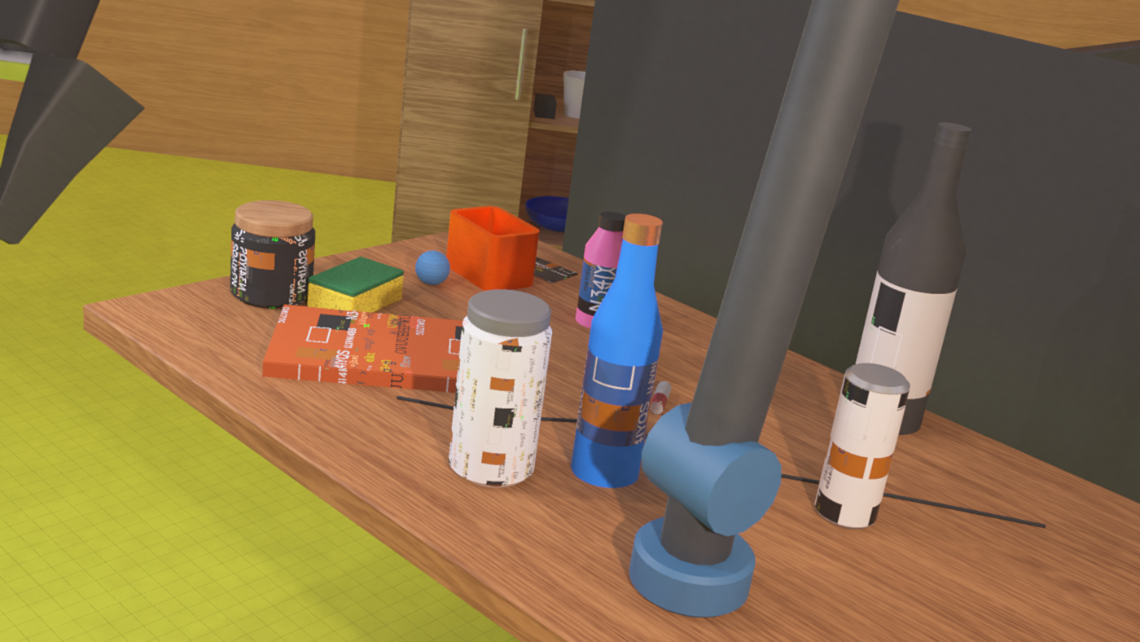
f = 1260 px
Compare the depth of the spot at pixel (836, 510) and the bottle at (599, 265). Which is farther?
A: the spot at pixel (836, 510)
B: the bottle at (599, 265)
B
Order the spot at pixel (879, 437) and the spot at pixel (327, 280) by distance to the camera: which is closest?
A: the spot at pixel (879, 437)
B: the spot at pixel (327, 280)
A
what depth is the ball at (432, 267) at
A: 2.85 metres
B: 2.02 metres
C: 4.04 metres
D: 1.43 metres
D
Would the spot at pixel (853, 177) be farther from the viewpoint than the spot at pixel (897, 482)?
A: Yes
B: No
A
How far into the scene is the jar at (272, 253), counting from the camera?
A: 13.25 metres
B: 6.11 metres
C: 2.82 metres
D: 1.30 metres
D
